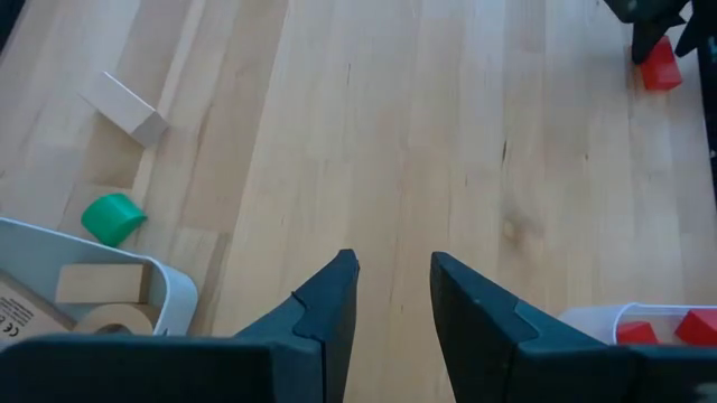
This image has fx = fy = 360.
Report the distance the white label located at (14, 317) lies ahead of the fingertips along the gripper's heading. Answer: Around 11.8 cm
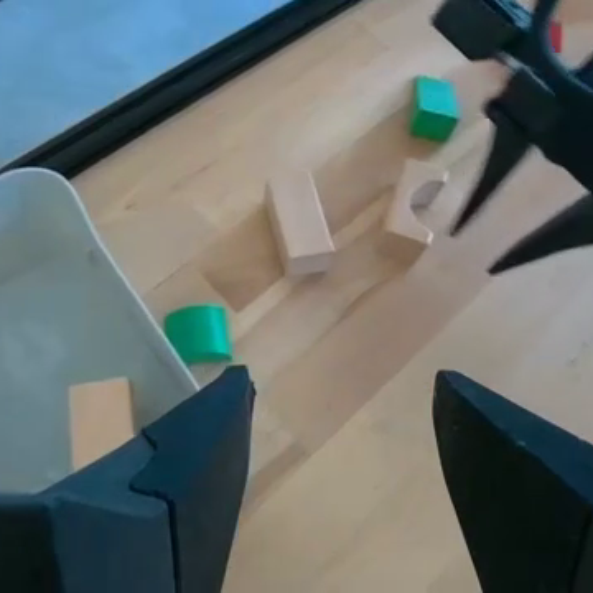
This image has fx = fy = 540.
Report the distance the green block located at (198, 331) lies ahead of the fingertips along the gripper's heading. Answer: Around 19.1 cm
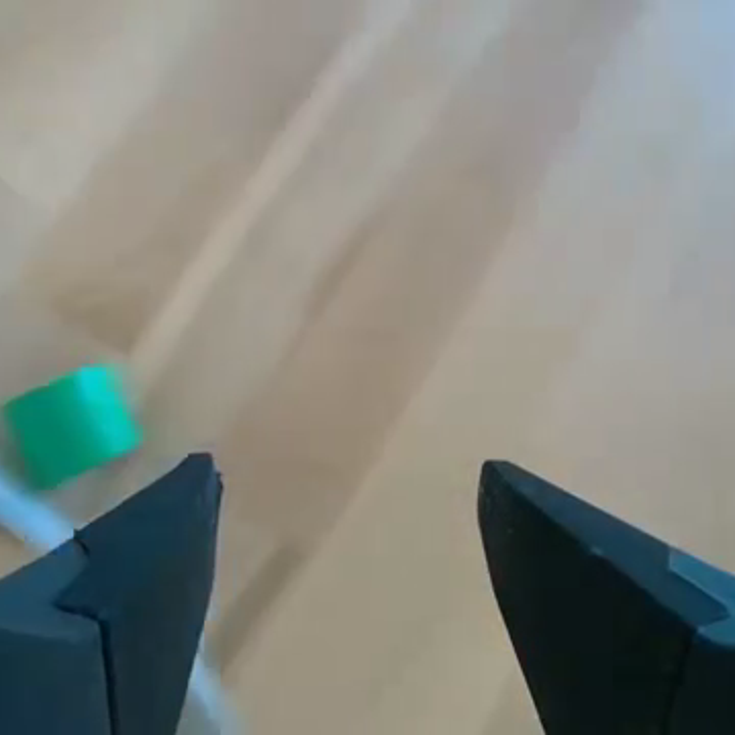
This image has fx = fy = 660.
Report the distance the lone green block located at (72, 425) lies ahead of the fingertips along the gripper's heading. Answer: Around 9.8 cm
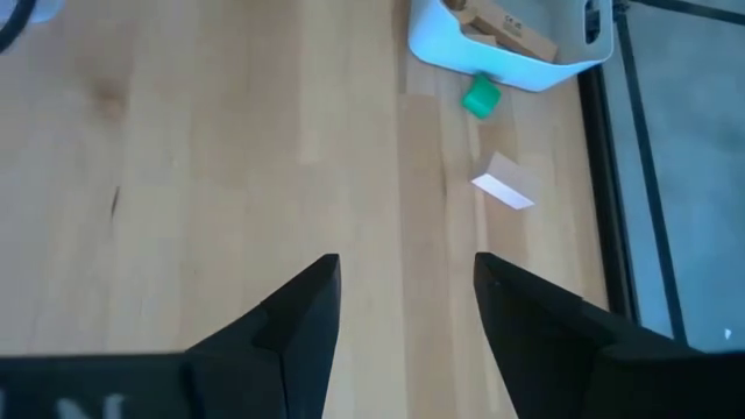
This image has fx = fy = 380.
Report the distance the pale block located at (503, 190) lies ahead of the fingertips along the gripper's heading. Answer: Around 26.5 cm
